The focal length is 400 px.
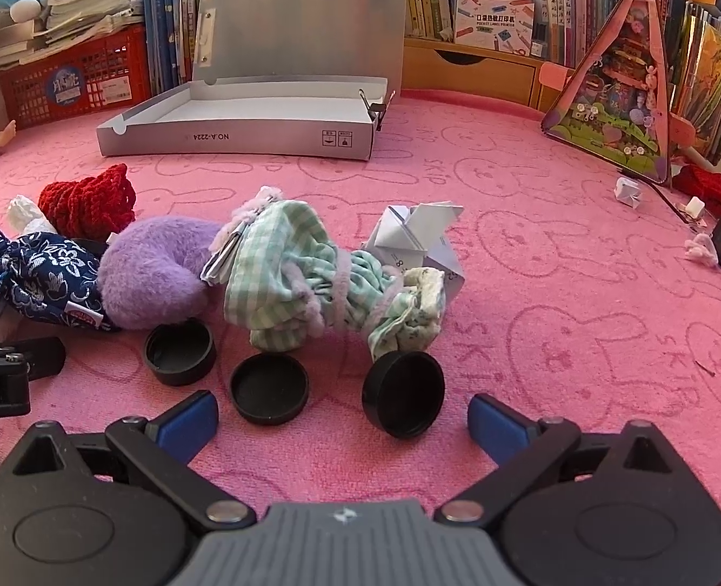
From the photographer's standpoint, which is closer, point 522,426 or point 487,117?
point 522,426

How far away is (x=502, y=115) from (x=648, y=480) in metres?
0.56

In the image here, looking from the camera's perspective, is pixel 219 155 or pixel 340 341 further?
pixel 219 155

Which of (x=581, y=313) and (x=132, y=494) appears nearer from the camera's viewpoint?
(x=132, y=494)

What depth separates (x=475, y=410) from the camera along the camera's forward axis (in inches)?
5.31

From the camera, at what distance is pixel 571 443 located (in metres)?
0.08

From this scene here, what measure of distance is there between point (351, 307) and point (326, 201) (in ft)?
0.48

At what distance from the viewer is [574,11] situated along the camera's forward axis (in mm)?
437

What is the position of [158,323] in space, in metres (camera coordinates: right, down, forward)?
(-0.093, 0.014, 0.169)

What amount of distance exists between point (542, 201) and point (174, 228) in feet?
0.92

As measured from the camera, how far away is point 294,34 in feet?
1.61

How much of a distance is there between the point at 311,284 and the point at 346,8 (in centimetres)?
50.6

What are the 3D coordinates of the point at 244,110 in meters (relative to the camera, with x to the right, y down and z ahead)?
(-0.145, -0.232, 0.457)

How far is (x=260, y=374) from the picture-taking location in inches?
6.45

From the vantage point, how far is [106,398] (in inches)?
5.94

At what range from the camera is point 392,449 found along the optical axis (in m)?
0.15

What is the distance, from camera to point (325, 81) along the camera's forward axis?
1.616 feet

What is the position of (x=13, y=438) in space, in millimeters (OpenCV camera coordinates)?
(-160, 67, 125)

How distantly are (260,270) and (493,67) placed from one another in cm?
53.8

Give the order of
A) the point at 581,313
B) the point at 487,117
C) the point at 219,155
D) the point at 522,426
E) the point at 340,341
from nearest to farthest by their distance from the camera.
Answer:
the point at 522,426
the point at 340,341
the point at 581,313
the point at 219,155
the point at 487,117

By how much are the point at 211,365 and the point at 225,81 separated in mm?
494

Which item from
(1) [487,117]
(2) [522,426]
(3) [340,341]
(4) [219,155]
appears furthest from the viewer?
(1) [487,117]

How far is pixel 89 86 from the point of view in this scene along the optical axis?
0.52 m
